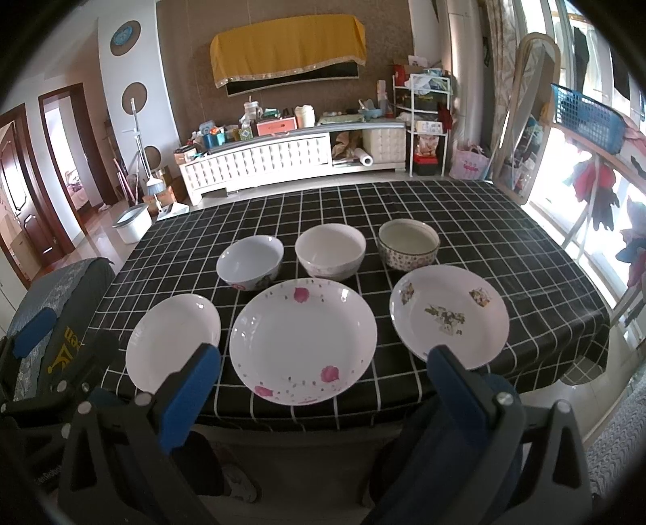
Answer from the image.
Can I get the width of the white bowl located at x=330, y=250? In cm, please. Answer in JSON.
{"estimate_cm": 11.5}

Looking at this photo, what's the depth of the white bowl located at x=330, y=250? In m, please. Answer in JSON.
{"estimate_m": 0.416}

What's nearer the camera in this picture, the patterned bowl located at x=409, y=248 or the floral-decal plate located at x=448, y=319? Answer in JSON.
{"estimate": "floral-decal plate"}

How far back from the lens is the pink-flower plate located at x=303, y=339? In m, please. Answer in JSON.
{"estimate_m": 0.322}

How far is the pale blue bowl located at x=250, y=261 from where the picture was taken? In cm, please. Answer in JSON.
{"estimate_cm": 42.3}

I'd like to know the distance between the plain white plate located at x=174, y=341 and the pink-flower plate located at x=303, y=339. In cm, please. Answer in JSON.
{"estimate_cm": 21.0}

